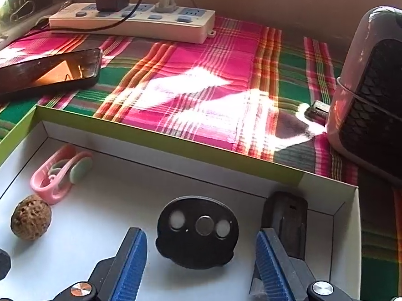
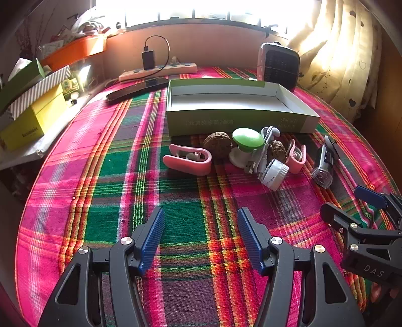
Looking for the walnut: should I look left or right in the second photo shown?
right

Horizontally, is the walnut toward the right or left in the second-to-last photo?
left

